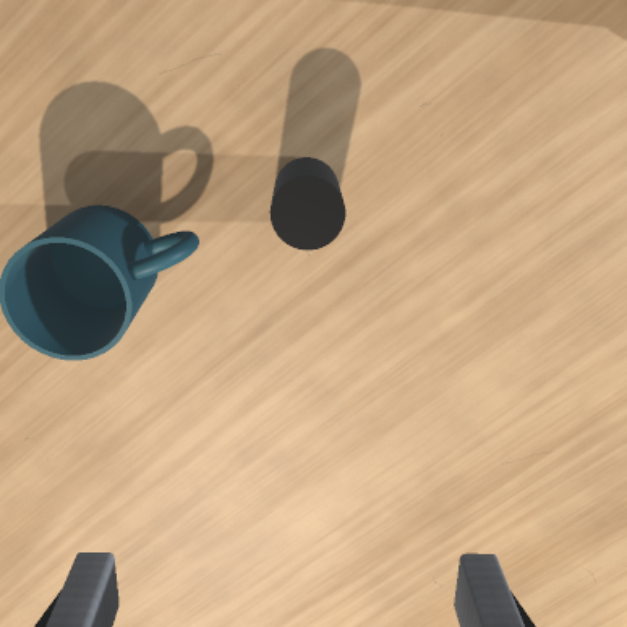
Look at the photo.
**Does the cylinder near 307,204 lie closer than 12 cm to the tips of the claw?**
No

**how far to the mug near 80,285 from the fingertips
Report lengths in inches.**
14

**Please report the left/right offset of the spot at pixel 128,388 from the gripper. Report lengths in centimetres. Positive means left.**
11

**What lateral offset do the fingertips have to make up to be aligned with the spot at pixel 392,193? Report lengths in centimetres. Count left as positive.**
-6

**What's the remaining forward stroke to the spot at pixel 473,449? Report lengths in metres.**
0.32

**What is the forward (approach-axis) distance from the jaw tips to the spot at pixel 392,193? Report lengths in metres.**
0.32

